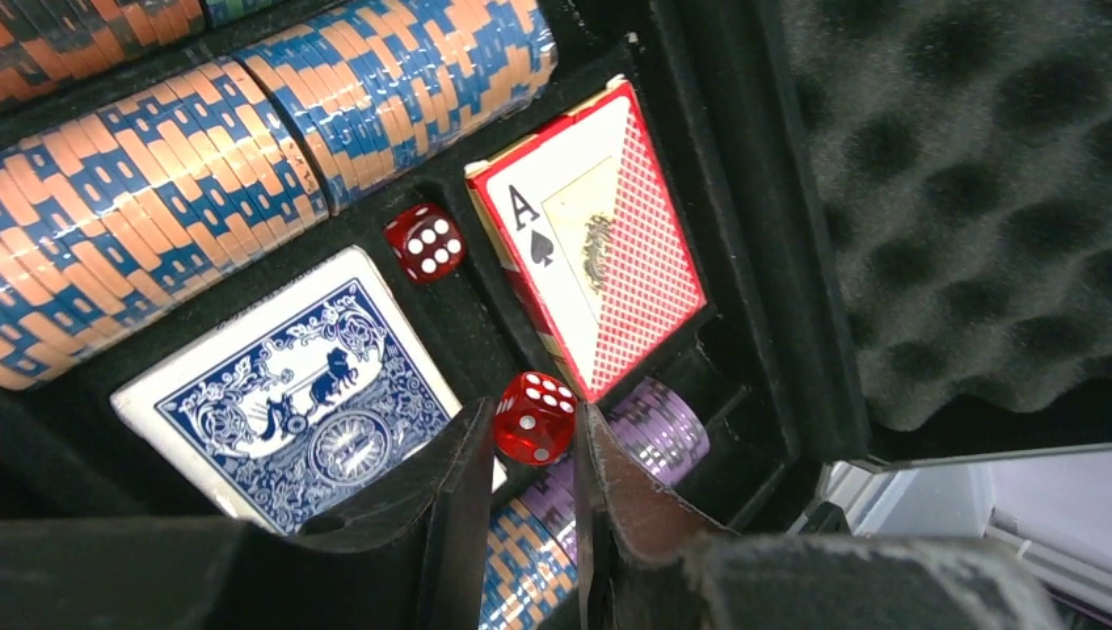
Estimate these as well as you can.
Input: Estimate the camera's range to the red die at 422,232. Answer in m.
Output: 0.158 metres
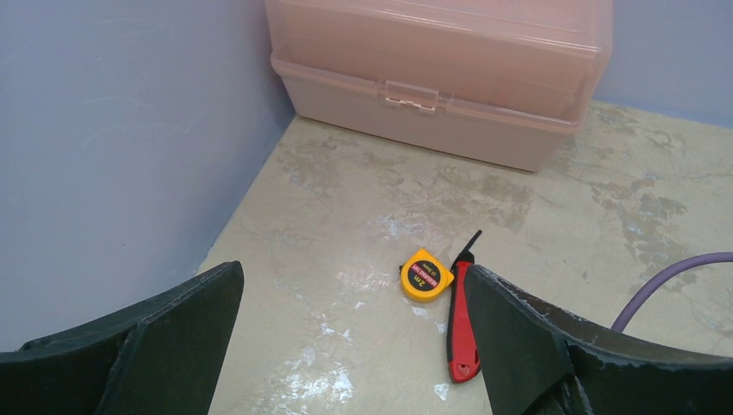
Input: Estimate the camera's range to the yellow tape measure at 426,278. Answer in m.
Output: 0.457 metres
